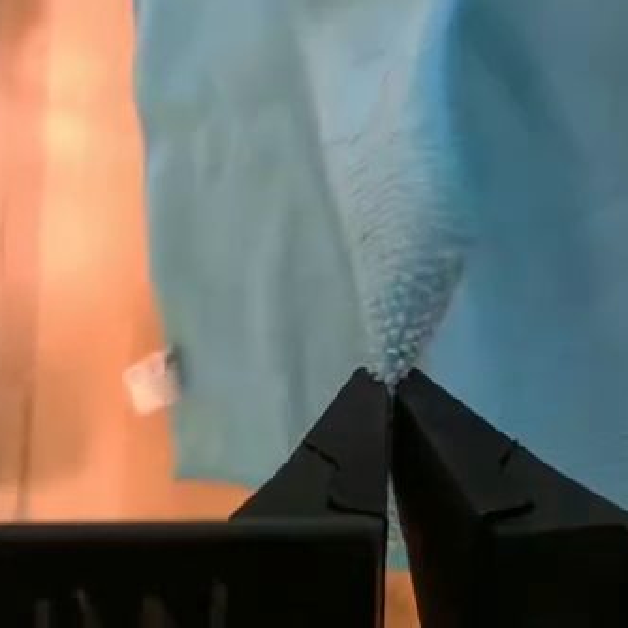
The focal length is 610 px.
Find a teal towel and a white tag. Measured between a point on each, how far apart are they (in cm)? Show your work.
Teal towel: at (478, 202), depth ≈ 16.7 cm
White tag: at (149, 376), depth ≈ 28.0 cm
Offset in the image plane ≈ 13.8 cm
Depth offset = 28.0 − 16.7 = 11.3 cm
Distance = √(offset in the image plane² + depth offset²) = √(13.8² + 11.3²) = 17.8 cm
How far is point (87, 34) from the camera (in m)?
0.290
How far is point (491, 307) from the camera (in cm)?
16.7
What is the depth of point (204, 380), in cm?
25.6
